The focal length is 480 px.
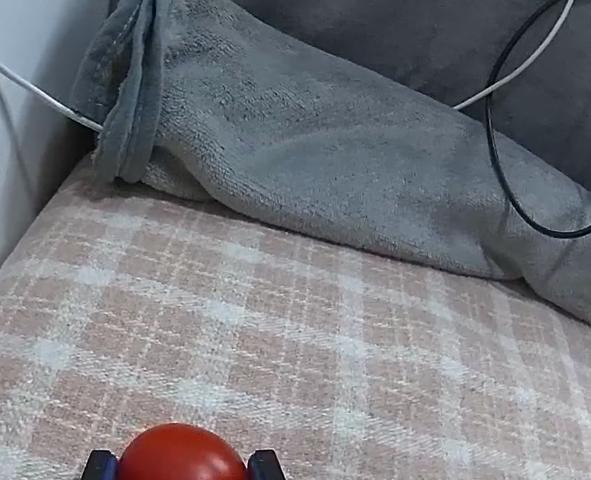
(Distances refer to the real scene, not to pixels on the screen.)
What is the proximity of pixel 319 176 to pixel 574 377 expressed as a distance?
0.597ft

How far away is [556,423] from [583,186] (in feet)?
0.581

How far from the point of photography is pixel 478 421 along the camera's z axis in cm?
18.1

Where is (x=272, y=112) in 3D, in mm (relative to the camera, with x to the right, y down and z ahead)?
(-9, -61, 224)

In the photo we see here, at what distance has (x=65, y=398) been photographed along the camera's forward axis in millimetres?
124

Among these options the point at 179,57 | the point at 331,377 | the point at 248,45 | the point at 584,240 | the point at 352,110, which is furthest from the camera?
the point at 584,240

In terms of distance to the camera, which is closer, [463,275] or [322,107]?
[322,107]

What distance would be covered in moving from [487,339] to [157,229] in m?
0.167

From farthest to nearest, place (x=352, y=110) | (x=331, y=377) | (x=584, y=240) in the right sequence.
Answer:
(x=584, y=240), (x=352, y=110), (x=331, y=377)

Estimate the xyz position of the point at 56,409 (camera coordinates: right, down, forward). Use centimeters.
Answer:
(-6.8, 4.8, 12.0)

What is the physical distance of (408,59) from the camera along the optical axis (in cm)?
26.4

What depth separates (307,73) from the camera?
236 millimetres

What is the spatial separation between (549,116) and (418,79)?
0.092 metres

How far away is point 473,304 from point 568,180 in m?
0.116

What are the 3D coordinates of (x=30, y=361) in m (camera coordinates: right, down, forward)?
(-0.082, 0.036, 0.129)

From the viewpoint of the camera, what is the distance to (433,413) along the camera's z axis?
0.174m

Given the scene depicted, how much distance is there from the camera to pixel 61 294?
15.4 centimetres

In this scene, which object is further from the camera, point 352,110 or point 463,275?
point 463,275

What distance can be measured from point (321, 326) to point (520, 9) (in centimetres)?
22.0

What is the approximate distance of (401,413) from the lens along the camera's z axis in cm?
16.8

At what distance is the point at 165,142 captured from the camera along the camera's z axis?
0.199m

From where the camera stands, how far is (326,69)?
0.243 meters

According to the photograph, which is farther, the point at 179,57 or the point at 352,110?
the point at 352,110
